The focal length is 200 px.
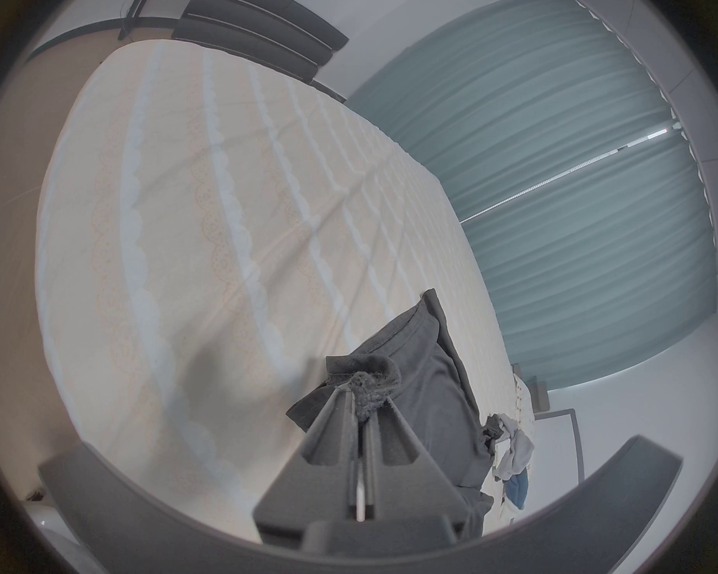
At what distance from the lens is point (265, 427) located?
0.11 meters

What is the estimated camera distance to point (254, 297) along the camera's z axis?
13.1cm

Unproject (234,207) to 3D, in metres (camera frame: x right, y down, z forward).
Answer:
(-0.098, -0.063, 0.136)

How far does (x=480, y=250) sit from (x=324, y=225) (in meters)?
1.51

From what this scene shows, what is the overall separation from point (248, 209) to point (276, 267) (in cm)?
5.5

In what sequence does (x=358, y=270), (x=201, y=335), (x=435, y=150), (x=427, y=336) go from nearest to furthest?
(x=201, y=335) < (x=358, y=270) < (x=427, y=336) < (x=435, y=150)

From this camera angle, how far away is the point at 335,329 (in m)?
0.18

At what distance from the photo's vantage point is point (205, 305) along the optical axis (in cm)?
10.5

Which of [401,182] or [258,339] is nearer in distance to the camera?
[258,339]

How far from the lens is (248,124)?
164 mm

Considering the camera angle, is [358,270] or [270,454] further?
[358,270]

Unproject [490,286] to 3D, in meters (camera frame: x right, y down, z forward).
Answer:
(1.018, -0.006, 1.382)

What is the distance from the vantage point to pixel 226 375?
102 mm

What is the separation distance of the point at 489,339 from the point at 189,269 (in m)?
0.91

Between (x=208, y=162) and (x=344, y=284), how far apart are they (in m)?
0.17

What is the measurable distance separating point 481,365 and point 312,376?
1.850 feet

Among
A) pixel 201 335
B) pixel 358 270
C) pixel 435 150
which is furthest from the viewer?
pixel 435 150

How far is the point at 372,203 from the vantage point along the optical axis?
0.30 metres

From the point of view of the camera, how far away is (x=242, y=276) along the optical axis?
0.13 meters

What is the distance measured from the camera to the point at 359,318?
0.668 ft

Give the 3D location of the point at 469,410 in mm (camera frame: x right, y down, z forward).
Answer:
(218, 246, 327)

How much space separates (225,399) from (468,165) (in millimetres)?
1718

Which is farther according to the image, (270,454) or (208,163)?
(208,163)
